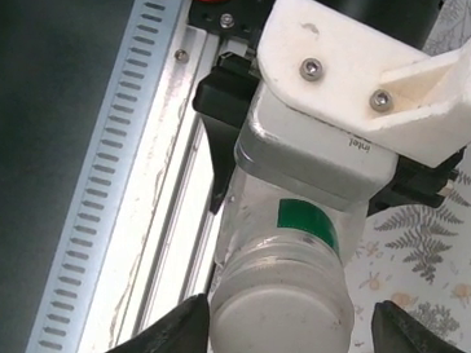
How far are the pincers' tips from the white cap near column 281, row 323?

around 0.5 inches

